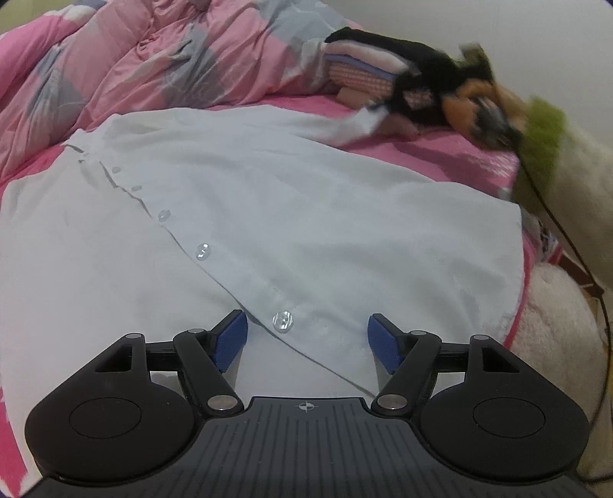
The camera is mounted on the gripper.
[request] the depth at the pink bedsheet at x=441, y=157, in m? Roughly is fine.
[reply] Somewhere near 0.37 m.
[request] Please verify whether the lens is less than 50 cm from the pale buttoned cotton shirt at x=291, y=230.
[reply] Yes.
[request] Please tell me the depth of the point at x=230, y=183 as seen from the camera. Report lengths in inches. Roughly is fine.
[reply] Estimated at 10 in.
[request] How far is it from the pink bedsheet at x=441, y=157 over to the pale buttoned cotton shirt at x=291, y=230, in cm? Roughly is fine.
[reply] That's roughly 29 cm.
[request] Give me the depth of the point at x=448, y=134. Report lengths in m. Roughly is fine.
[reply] Approximately 0.47 m.
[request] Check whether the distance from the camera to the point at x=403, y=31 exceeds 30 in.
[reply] Yes.
